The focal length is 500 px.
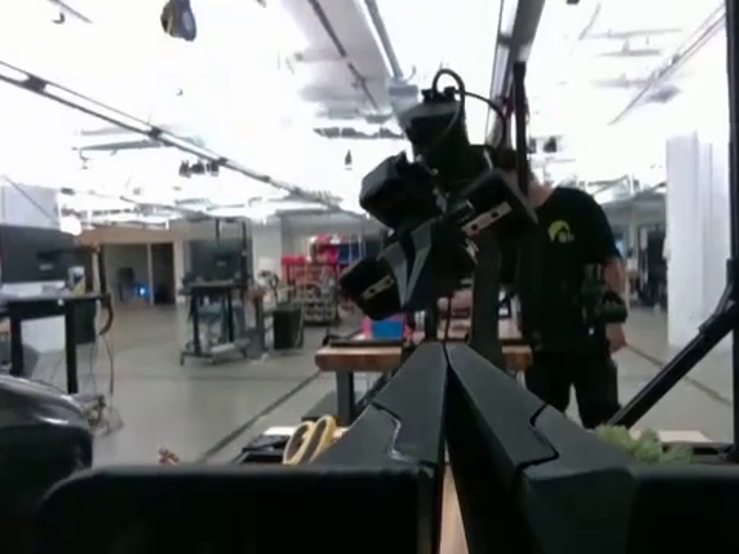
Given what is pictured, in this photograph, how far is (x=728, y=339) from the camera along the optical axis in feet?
2.161

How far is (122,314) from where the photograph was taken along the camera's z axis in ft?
19.262

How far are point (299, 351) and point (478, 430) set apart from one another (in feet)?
19.810

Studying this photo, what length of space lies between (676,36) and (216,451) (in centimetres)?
509.6

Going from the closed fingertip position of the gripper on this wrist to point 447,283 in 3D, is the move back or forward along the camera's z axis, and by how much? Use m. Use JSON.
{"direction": "forward", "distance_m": 0.340}

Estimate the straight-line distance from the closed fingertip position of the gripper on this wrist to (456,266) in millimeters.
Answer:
342

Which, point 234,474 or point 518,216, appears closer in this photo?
point 234,474

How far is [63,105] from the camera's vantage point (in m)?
4.527

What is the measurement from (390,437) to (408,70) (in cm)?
503.0

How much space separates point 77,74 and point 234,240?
86.29 inches

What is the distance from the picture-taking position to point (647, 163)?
194.64 inches

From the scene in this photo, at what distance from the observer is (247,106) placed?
5.050 m

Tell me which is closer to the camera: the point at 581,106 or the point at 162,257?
the point at 581,106

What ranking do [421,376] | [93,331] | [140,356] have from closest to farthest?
1. [421,376]
2. [93,331]
3. [140,356]

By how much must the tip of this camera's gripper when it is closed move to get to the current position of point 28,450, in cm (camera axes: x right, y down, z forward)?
(-14.4, 4.4, 8.3)

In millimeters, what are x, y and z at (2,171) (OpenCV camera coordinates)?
(-3474, -1000, 4967)

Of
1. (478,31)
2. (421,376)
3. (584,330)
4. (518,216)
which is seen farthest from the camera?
(478,31)

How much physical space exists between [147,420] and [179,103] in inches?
113.25

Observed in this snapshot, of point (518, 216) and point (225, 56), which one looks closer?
point (518, 216)

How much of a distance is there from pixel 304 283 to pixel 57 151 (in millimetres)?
2833

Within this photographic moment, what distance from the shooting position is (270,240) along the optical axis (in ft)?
20.116

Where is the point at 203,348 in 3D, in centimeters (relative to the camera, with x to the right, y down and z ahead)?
(-187.9, 82.0, 583.3)

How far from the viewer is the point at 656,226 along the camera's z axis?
5.050 metres

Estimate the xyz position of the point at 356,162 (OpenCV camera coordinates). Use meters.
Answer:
(-0.137, -1.278, 5.602)

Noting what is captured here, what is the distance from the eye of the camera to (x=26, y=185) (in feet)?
16.735

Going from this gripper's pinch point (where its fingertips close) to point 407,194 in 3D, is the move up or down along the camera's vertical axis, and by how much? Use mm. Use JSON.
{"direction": "up", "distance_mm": 93}

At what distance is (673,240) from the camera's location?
14.816 ft
